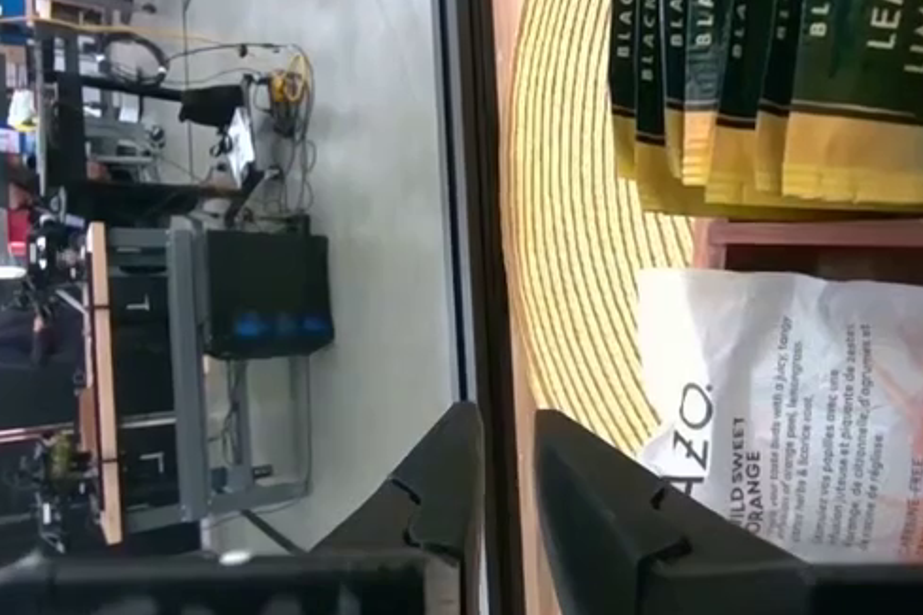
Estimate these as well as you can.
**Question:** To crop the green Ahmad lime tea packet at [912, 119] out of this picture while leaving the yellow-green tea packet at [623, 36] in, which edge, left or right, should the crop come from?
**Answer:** Right.

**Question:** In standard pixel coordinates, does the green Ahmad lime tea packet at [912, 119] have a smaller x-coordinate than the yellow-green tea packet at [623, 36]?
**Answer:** No.

